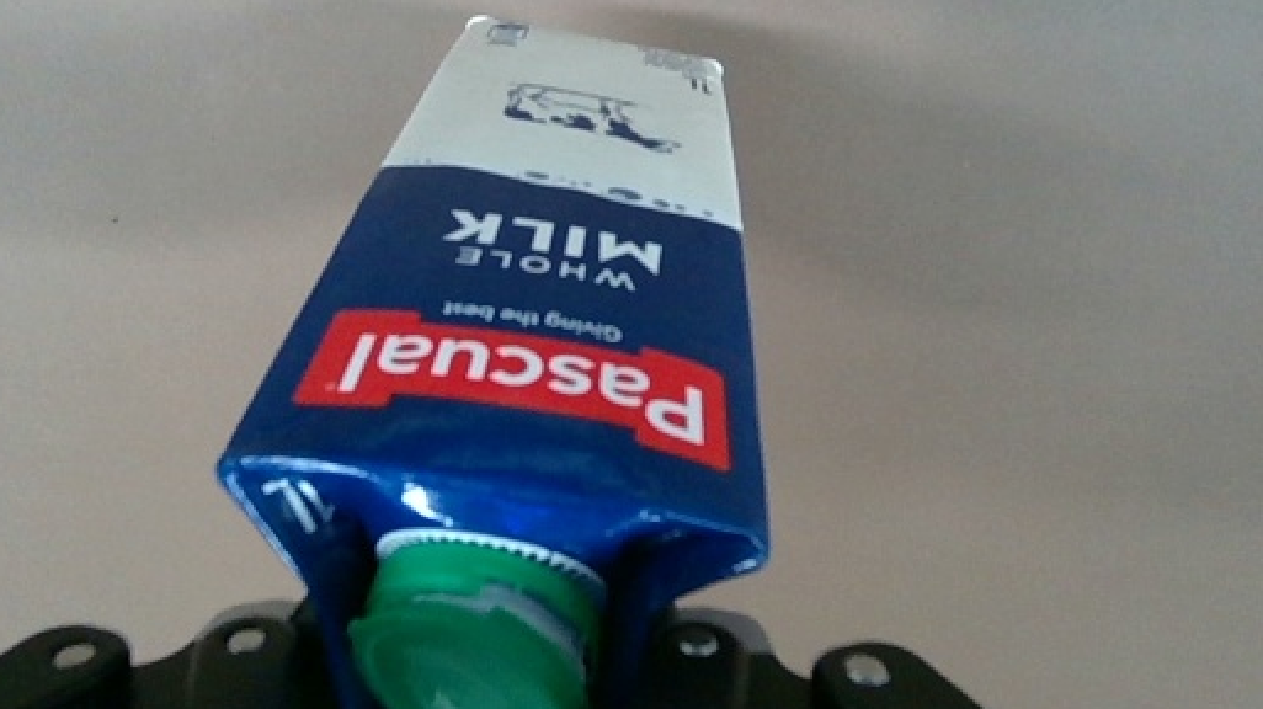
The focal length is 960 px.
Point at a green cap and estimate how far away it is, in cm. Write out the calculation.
Position in the image: (473, 638)
Edges: (373, 586), (590, 708)
Span in pixels = √((590 − 373)² + (708 − 586)²) = 249 px
Physical span ≈ 2.9 cm
Depth = focal length × physical span / span in pixels = 960 × 2.9 / 249 = 11.2 cm
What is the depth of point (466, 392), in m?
0.119
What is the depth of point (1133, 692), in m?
0.521
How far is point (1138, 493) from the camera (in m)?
0.472
